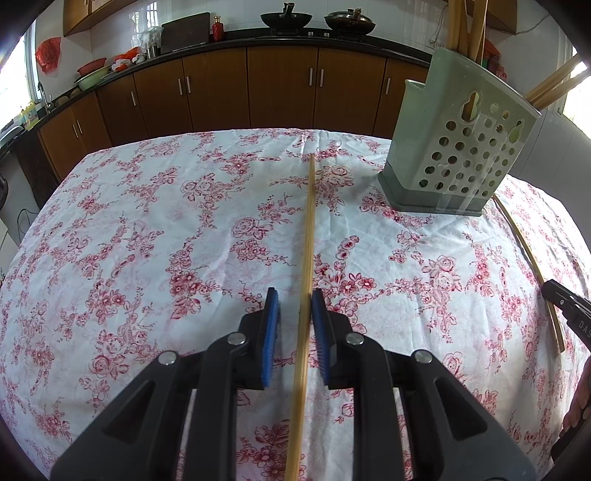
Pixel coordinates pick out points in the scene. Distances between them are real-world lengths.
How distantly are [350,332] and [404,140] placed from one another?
15.7 cm

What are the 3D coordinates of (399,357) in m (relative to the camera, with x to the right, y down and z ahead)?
(0.041, 0.045, 0.073)

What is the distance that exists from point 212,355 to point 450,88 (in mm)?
189

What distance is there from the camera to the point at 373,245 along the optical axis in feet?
0.522

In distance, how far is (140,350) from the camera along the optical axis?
0.332 feet

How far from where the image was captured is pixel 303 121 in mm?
1211

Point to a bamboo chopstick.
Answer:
(308, 229)

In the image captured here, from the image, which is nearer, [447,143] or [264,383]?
[264,383]

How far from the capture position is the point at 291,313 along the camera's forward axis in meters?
0.125

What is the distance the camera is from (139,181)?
0.202 meters

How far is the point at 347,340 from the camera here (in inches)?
3.03

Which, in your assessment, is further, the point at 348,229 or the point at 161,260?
the point at 348,229

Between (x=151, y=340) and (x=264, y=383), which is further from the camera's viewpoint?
(x=151, y=340)

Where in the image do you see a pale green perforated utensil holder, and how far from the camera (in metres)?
(459,155), 0.137 metres

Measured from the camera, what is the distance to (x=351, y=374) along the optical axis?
0.068 metres

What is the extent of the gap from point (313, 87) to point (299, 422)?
1.336 meters

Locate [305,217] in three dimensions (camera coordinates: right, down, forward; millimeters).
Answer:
(9, -19, 174)

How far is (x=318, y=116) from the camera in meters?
1.178

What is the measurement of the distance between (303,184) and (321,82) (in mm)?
1159
